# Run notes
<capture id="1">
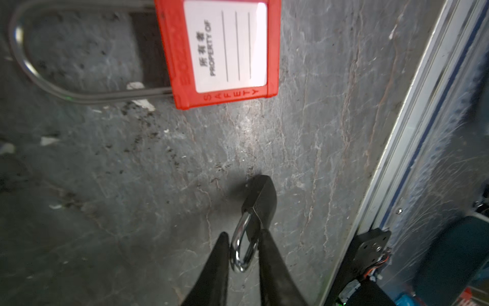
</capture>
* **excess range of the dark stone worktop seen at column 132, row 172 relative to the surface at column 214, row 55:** 2 cm.
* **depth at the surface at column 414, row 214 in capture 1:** 26 cm.
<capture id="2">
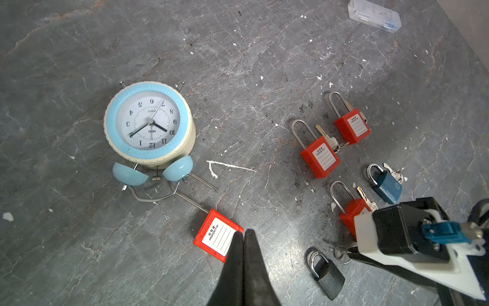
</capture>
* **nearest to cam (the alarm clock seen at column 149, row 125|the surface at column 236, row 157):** The alarm clock seen at column 149, row 125.
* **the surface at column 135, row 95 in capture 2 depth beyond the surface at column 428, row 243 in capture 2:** 4 cm.
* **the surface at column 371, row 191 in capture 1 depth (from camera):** 19 cm.
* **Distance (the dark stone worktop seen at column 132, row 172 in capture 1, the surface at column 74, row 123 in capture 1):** 3 cm.
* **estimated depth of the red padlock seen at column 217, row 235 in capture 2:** 19 cm.
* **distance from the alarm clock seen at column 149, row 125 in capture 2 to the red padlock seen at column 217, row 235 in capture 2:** 13 cm.
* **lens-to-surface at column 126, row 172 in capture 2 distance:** 16 cm.
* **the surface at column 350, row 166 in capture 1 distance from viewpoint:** 16 cm.
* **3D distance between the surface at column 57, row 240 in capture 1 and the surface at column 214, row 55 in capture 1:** 11 cm.
